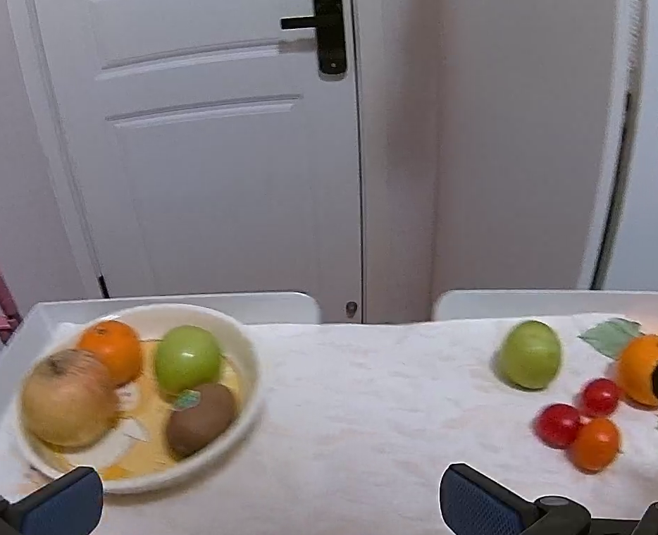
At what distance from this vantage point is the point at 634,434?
0.346 m

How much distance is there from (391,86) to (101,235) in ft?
2.837

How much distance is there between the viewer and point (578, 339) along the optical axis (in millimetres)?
442

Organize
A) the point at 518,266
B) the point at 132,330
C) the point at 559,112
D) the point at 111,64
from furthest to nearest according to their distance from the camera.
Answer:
the point at 111,64 > the point at 518,266 > the point at 559,112 > the point at 132,330

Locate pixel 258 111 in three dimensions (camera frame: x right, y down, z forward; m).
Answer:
(-0.159, -0.378, 1.220)

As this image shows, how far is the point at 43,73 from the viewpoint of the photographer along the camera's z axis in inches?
44.33

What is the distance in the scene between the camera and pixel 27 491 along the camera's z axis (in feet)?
1.006

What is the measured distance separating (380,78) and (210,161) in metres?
0.460

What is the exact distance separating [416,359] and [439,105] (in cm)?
91.1

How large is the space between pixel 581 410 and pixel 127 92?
46.97 inches

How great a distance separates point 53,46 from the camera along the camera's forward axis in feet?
3.613

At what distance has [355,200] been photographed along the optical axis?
1343 mm

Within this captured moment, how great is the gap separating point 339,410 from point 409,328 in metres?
0.116

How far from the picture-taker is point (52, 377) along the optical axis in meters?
0.316

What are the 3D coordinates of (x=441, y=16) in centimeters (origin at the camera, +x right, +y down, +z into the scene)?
(25.8, -56.4, 106.4)

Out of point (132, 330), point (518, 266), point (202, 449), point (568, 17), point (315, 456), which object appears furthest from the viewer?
point (518, 266)

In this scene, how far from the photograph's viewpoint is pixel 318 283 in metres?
1.475

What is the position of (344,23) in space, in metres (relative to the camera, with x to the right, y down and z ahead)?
(0.048, -0.563, 1.120)

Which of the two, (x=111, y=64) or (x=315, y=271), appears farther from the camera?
(x=315, y=271)

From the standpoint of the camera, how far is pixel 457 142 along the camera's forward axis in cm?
106.7

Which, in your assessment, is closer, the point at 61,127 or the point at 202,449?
the point at 202,449

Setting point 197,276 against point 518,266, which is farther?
point 197,276

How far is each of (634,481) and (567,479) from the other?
0.182ft
